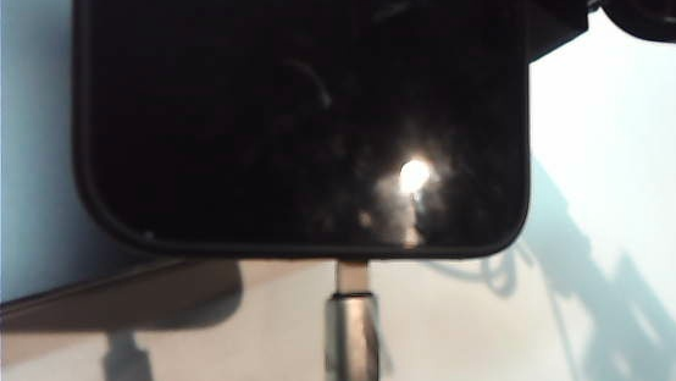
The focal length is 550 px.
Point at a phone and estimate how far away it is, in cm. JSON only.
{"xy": [299, 104], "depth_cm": 9.5}
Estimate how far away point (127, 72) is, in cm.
8.5
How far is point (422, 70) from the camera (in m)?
0.10
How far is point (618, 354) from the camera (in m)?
0.31
